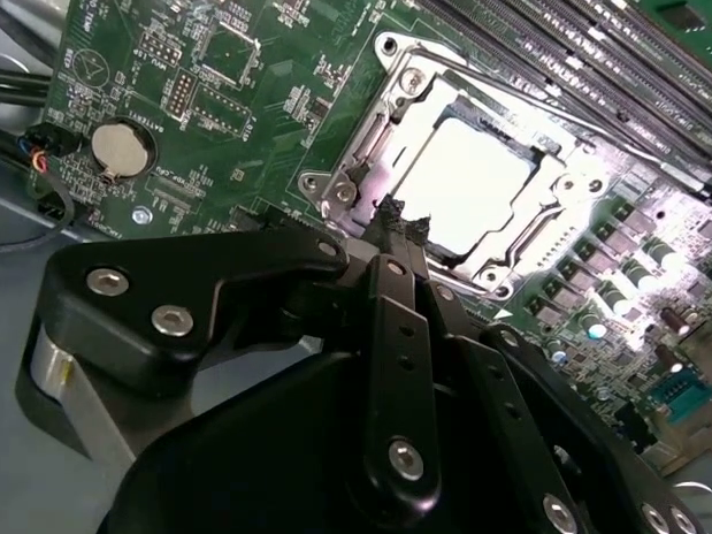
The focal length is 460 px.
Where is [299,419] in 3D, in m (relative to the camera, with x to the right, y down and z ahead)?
(-0.009, 0.024, 0.071)

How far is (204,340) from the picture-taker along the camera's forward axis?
72 millimetres

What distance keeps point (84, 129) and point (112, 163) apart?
0.054 feet

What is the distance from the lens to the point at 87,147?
0.17 meters

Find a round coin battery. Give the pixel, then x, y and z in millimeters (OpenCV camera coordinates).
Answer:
(119, 147), at (-86, -43, 164)

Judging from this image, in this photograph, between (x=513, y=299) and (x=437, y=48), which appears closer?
(x=437, y=48)

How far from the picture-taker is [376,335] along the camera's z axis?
3.37 inches

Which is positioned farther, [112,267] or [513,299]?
[513,299]

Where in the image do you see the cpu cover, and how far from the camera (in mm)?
(370, 145), 162 mm

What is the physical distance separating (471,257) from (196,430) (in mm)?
141

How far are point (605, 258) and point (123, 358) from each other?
7.01 inches

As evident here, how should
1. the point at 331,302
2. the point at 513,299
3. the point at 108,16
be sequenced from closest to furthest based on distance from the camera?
1. the point at 331,302
2. the point at 108,16
3. the point at 513,299

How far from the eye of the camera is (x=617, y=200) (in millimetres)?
177

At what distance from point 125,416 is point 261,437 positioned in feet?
0.07

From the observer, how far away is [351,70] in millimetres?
156

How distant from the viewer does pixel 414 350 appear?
87mm

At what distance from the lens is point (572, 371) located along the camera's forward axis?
219 millimetres

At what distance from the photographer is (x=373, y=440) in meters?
0.06

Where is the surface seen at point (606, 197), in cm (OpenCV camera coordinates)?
(9.8, -2.7, 17.7)
